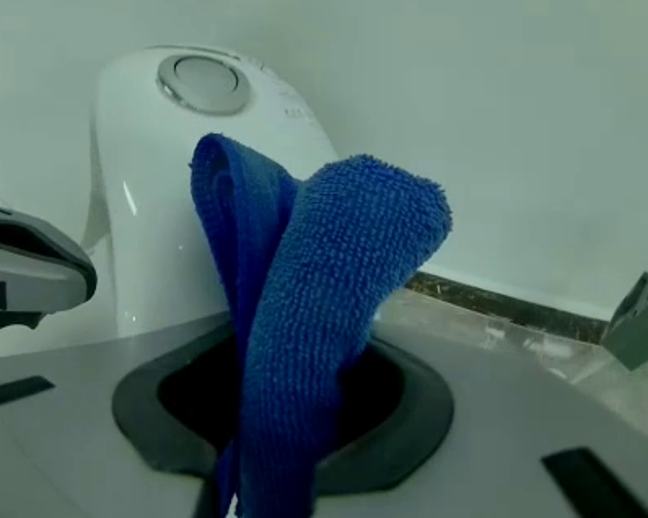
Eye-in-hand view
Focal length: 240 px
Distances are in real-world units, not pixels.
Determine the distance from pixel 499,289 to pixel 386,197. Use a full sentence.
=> A string stretched from pixel 499,289 to pixel 386,197 would measure 51.6 centimeters.
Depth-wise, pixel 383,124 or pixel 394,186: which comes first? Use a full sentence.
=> From the camera's viewpoint, the closer of pixel 383,124 and pixel 394,186 is pixel 394,186.
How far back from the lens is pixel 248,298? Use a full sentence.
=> The range from the camera to pixel 248,298 is 8.1 centimeters.
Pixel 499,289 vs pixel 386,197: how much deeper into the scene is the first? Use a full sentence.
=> Relative to the camera, pixel 499,289 is deeper than pixel 386,197 by 38.9 centimeters.
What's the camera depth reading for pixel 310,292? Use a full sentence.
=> Measured from the camera, pixel 310,292 is 6.8 centimeters away.
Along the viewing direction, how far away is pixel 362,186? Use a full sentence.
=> From the viewpoint of this photo, pixel 362,186 is 6.9 centimeters away.
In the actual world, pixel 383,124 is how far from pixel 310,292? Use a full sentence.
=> A string stretched from pixel 383,124 to pixel 310,292 would measure 37.7 centimeters.
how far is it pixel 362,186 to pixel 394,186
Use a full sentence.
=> The direct distance between pixel 362,186 and pixel 394,186 works out to 1.0 centimeters.
